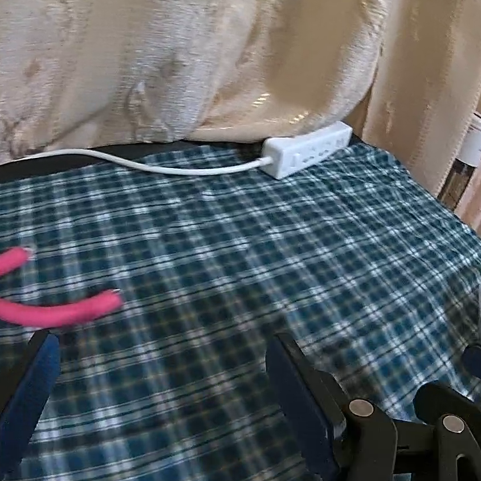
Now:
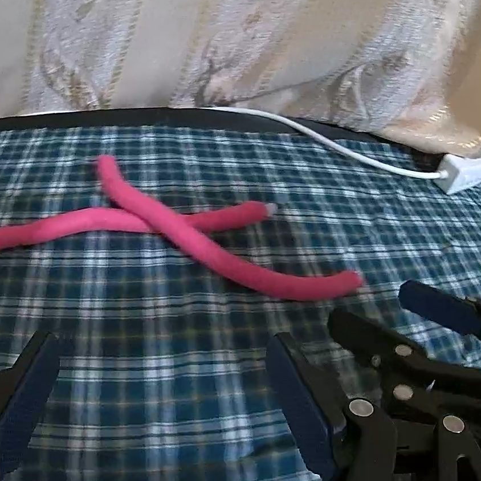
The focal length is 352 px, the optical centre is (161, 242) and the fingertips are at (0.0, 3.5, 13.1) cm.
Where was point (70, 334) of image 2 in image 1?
out of view
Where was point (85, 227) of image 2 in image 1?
out of view
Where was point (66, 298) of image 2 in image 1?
out of view
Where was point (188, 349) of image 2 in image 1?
out of view
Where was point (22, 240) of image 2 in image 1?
out of view
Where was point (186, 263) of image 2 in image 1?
out of view
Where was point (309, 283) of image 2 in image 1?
[60, 310]
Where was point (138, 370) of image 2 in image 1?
out of view
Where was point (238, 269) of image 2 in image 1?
out of view
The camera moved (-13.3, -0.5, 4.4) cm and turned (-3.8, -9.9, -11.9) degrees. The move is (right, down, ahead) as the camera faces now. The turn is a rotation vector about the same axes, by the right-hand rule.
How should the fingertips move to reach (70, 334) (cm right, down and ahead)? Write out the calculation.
Match in image 1: out of view, so can't triangulate
Estimated depth ≈ 19.2 cm
Right of the camera ≈ -5.2 cm
Down from the camera ≈ 5.3 cm
Offset = (right, down, depth) - fingertips = (-5.2, 5.3, 19.2) - (0.0, 3.5, 13.1) = (-5.2, 1.8, 6.1) cm
Between the fingers? no
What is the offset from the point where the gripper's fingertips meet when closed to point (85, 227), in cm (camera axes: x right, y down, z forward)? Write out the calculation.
Match in image 1: out of view, so can't triangulate
Estimated depth ≈ 24.0 cm
Right of the camera = (x - centre x) × depth / focal length = (85 - 161) × 24.0 / 352 = -5.2 cm
Down from the camera = (y - centre y) × depth / focal length = (227 - 242) × 24.0 / 352 = -1.0 cm
Offset = (right, down, depth) - fingertips = (-5.2, -1.0, 24.0) - (0.0, 3.5, 13.1) = (-5.2, -4.5, 10.9) cm
Between the fingers? no
